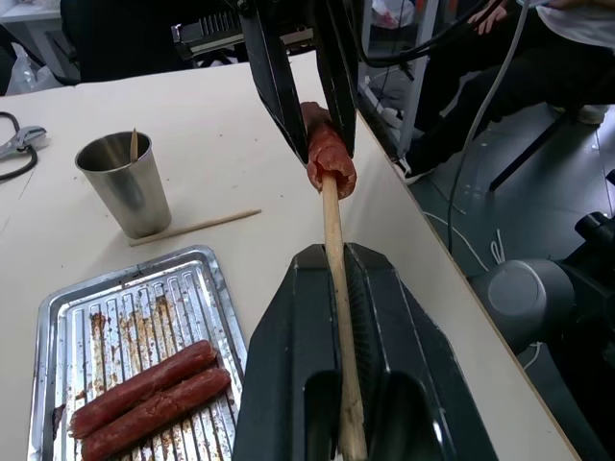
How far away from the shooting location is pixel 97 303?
293mm

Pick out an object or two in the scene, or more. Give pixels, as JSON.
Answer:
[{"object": "wooden skewer", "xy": [333, 260]}]

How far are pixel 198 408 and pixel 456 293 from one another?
203 millimetres

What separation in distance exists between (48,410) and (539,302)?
1.451ft

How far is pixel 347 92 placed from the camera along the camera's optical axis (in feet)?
0.492

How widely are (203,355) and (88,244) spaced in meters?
0.187

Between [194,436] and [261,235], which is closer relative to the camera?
[194,436]

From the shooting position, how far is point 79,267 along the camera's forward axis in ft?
1.083

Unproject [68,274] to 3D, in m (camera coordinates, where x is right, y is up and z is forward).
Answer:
(-0.207, -0.036, 0.325)

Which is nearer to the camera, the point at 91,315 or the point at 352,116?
the point at 352,116

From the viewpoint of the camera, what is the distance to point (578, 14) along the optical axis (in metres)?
0.983

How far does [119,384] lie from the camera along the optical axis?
0.231 m

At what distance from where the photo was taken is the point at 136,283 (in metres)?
0.305

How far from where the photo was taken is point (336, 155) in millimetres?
126

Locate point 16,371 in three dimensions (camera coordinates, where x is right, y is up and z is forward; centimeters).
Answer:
(-20.3, -9.7, 26.0)

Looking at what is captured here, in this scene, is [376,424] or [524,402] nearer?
[376,424]

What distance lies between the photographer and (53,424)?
0.230 meters

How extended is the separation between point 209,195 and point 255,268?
12.1 centimetres
